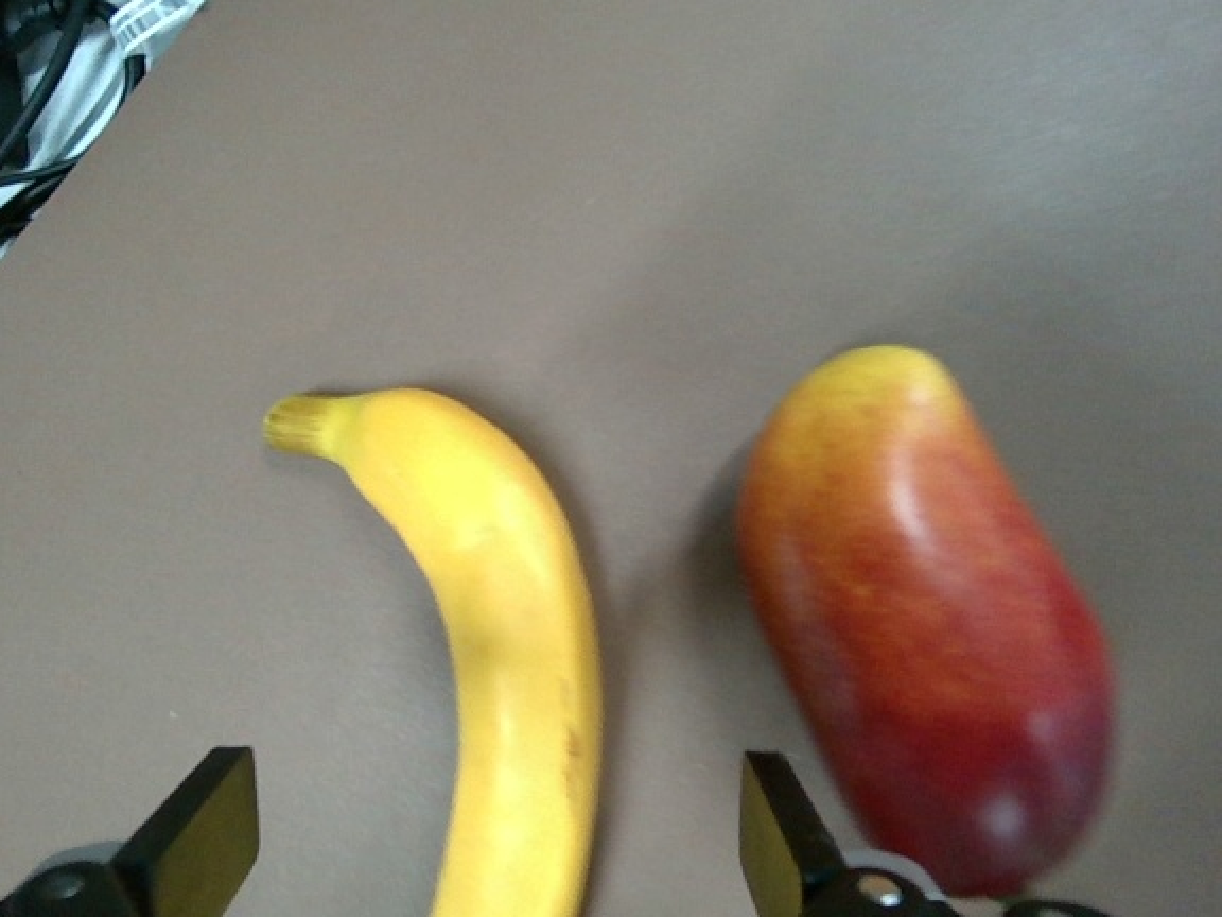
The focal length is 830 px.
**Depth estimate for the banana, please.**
198 mm

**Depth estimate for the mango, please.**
160 mm

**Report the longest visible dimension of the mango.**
110 mm

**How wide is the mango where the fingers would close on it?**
62 mm

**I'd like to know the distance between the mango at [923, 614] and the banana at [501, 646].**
94 mm

